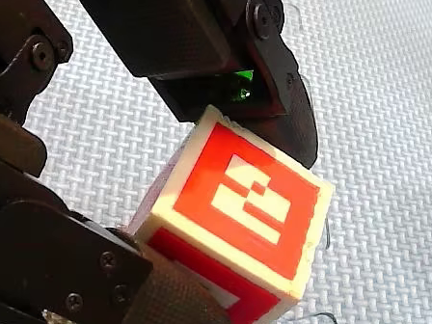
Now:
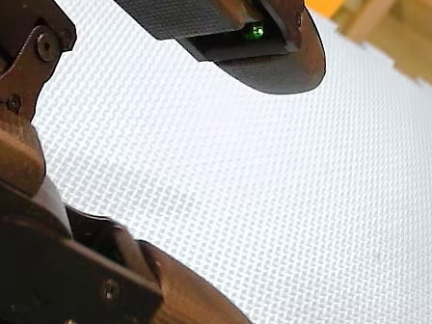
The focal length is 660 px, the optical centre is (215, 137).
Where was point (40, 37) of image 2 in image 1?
moved
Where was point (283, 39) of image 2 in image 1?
moved
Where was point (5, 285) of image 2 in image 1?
on the gripper
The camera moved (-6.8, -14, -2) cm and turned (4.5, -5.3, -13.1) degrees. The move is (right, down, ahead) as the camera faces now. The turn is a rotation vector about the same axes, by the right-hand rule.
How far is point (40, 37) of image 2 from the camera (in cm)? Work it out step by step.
Same point in image 1: it moved, so can't triangulate
Estimated depth ≈ 12.7 cm
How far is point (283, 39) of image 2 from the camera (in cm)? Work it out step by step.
Same point in image 1: it moved, so can't triangulate
Estimated depth ≈ 13.7 cm
